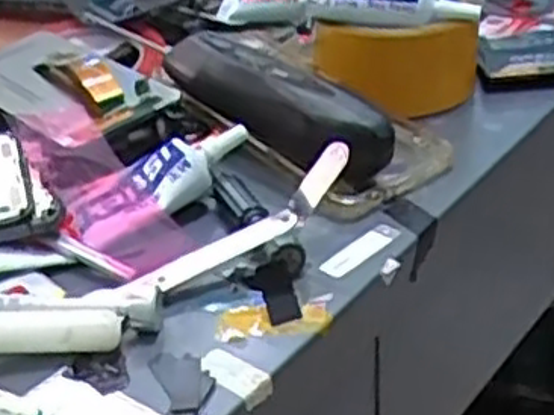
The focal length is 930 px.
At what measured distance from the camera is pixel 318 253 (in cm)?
40.7

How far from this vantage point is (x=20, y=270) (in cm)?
39.9

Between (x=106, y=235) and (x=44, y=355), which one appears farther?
(x=106, y=235)

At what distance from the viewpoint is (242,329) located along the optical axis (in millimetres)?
367

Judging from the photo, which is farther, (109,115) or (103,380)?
(109,115)

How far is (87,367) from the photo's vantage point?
1.155 feet

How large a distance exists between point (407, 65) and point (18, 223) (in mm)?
232

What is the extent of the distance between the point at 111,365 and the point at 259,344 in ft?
0.188

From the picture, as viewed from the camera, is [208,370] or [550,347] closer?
[208,370]

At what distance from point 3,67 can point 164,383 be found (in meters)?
0.281

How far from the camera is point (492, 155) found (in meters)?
0.486

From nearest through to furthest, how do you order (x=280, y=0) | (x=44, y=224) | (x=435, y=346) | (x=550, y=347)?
(x=44, y=224), (x=280, y=0), (x=435, y=346), (x=550, y=347)

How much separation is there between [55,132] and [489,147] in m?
0.225

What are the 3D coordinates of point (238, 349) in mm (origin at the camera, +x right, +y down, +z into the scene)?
(-15, 55, 357)

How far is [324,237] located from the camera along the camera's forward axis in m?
0.417

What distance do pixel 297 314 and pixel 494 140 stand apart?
0.620 ft

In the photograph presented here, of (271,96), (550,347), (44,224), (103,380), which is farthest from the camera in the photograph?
(550,347)

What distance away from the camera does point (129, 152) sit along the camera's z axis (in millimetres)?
485

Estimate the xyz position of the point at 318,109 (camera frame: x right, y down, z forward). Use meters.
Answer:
(0.020, -0.046, 0.445)

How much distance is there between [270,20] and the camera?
0.524 metres

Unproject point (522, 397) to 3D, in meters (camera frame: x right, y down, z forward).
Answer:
(0.205, 0.158, 0.764)

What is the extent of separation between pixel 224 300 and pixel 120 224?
71 mm

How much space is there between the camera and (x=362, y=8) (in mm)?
503
